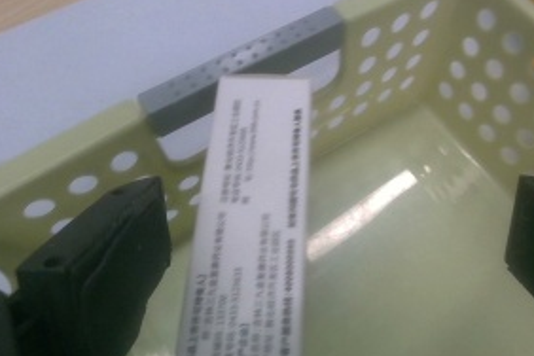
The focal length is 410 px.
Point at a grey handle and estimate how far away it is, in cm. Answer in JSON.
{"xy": [175, 103], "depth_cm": 13.6}
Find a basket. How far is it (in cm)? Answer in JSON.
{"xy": [466, 101], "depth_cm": 20.2}
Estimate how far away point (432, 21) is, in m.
0.180
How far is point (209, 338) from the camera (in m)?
0.093
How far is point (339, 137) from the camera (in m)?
0.214
